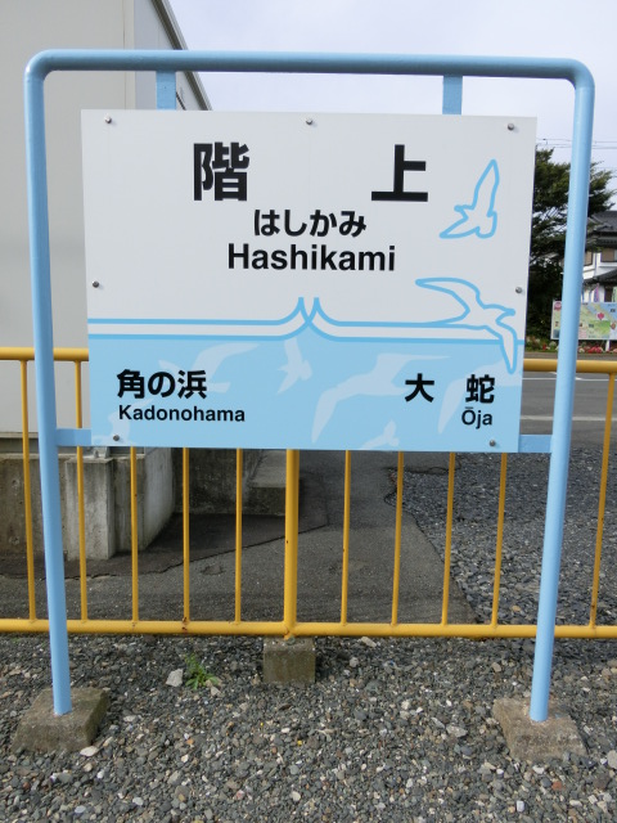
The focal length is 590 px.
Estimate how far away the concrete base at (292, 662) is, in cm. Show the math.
Edges: (262, 662), (315, 662)
True size ≈ 19.2 cm
Size in pixels = 315 − 262 = 53 px
Depth = focal length × true size / size in pixels = 590 × 19.2 / 53 = 213.7 cm
